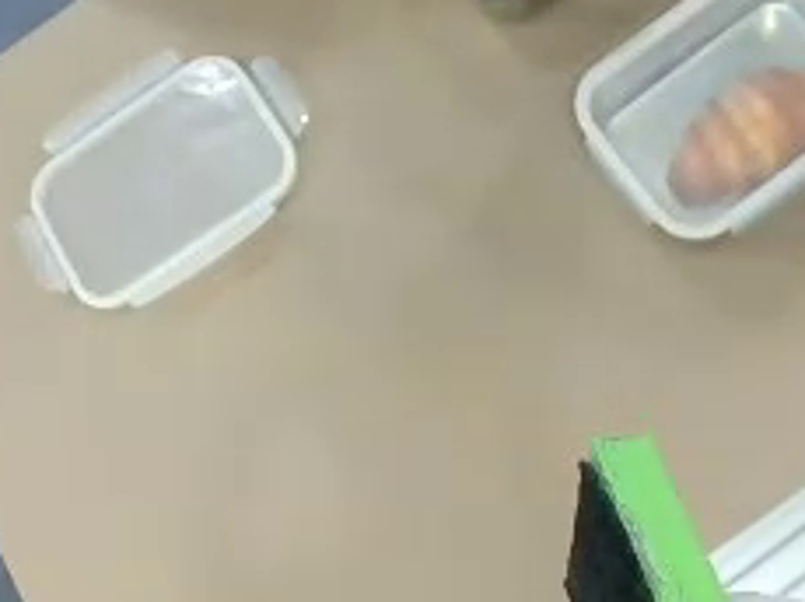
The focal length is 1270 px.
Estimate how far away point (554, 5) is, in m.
0.860
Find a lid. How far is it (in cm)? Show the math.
Location: (176, 166)
Opposite edges: (37, 267), (290, 85)
Apparent size = sqrt((290 - 37)^2 + (267 - 85)^2) = 312 px
True size ≈ 22.6 cm
Depth = focal length * true size / apparent size = 1270 * 22.6 / 312 = 92.0 cm
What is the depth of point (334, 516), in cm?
78.6
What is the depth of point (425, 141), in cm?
85.8
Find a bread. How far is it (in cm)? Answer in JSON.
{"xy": [768, 120], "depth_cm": 73.8}
